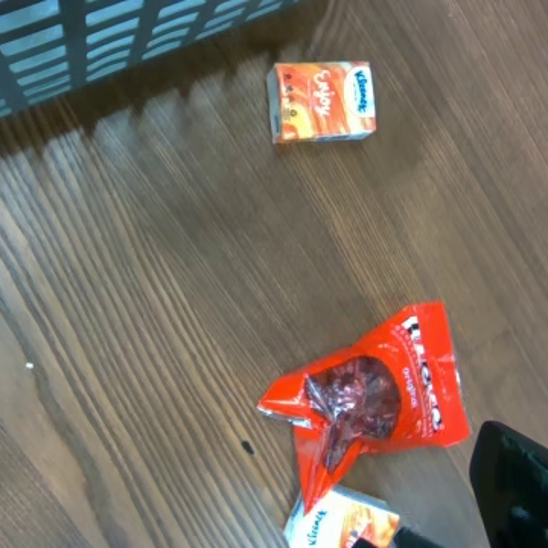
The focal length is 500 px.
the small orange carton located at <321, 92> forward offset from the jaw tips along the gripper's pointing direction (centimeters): 30.1
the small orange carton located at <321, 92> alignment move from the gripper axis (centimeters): 6.9 right, 3.5 up
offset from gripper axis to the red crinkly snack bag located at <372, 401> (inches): 4.0 right, 6.2 down
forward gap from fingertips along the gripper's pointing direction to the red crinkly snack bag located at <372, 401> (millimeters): 200
